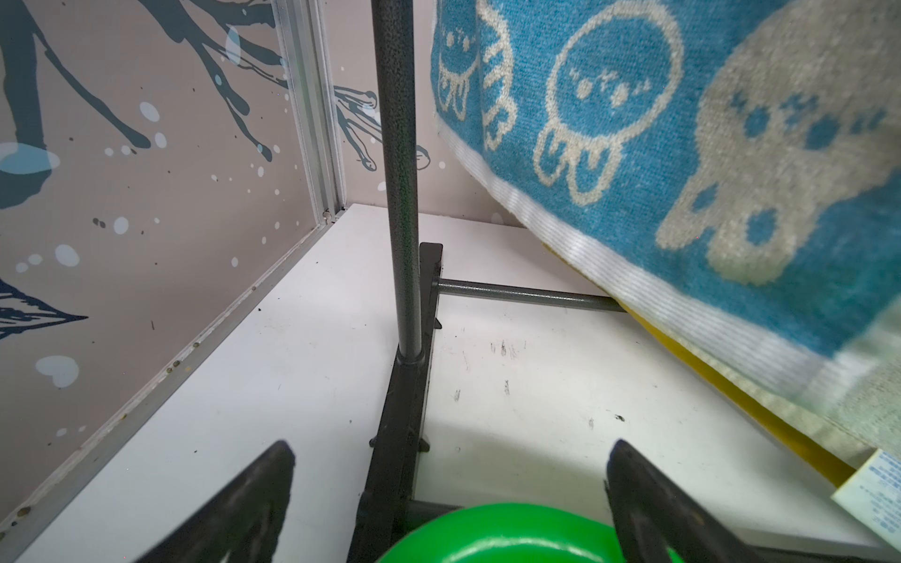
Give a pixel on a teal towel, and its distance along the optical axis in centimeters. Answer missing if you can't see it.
(682, 145), 13.5 centimetres
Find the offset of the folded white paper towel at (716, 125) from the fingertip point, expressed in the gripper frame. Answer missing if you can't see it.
missing
